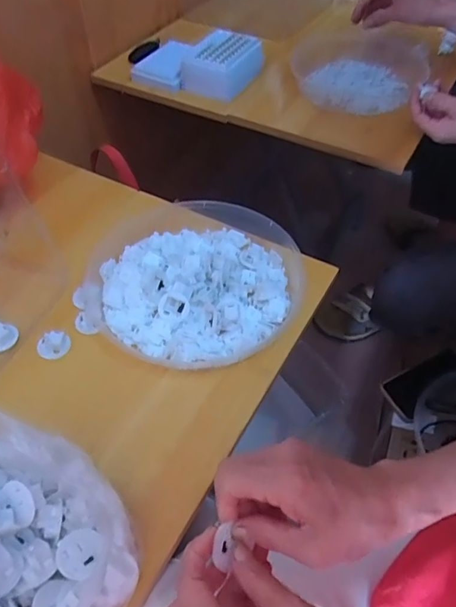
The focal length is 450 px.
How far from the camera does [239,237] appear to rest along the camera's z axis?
1.833 feet

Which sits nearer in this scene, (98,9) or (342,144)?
(342,144)

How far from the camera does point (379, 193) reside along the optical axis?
1.36m

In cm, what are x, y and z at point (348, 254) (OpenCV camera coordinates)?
(43.3, -17.7, 164.2)

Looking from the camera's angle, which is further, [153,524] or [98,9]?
[98,9]

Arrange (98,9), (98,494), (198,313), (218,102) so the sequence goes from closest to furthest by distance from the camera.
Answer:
(98,494)
(198,313)
(218,102)
(98,9)

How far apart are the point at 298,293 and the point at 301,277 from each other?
23mm

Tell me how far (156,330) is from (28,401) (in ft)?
0.46

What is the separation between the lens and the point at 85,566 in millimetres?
307

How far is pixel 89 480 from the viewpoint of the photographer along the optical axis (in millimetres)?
318

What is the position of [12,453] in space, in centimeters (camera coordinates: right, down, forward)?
(-14.7, 10.2, 30.7)

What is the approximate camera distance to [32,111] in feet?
1.97

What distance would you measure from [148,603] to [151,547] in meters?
0.04

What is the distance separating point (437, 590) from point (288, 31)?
119.2cm

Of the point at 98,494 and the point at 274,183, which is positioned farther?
the point at 274,183

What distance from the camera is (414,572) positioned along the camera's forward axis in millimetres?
336

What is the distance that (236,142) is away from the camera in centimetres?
132.9

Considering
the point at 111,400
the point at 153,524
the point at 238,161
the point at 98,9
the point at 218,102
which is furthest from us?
the point at 238,161

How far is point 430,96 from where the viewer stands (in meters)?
0.66

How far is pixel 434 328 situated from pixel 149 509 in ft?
1.63

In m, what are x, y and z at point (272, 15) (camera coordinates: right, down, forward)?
(0.106, -0.683, 1.082)

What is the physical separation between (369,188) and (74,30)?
90.1cm

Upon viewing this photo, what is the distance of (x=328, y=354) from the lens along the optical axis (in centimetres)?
107.8
